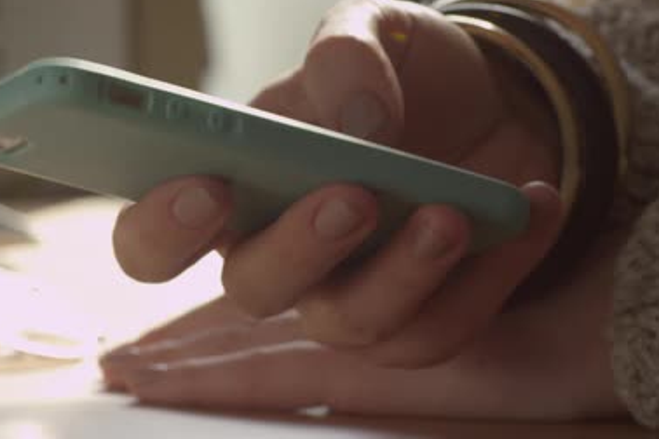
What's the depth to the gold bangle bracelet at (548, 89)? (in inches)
20.5 in
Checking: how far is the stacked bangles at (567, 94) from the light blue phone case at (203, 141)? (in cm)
14.3 cm
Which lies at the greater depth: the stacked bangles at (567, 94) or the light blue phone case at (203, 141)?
the stacked bangles
